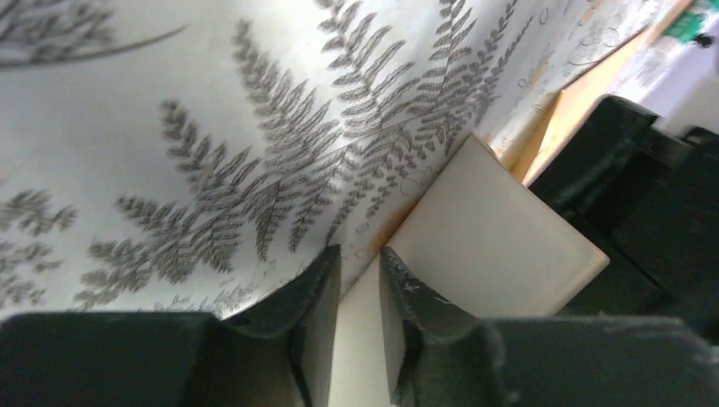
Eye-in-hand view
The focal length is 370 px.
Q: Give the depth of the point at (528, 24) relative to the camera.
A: About 12.9 cm from the camera.
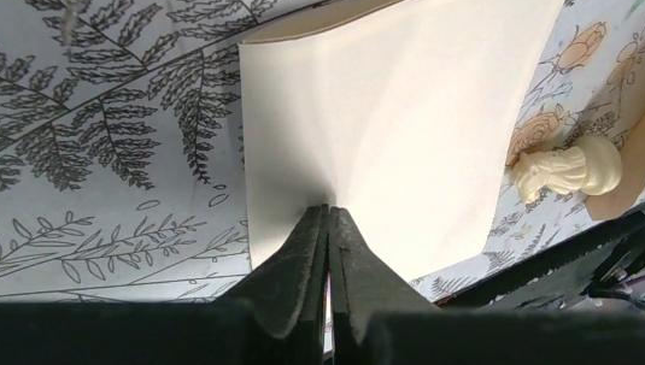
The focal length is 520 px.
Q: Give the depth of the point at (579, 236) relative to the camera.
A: About 37.6 cm from the camera.
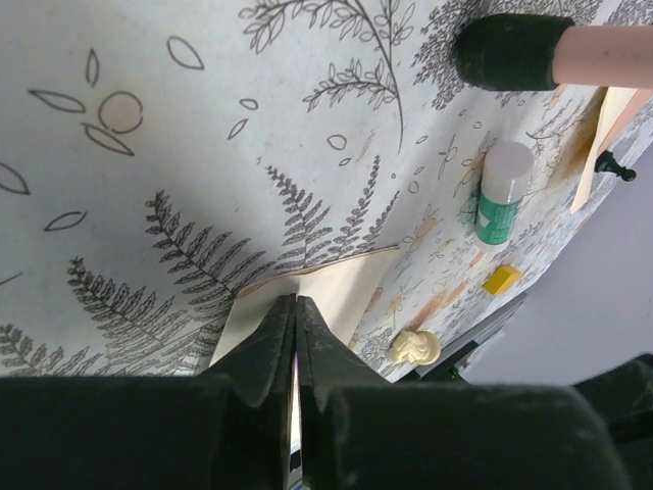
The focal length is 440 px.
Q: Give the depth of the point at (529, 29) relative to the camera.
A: About 11.4 cm from the camera.
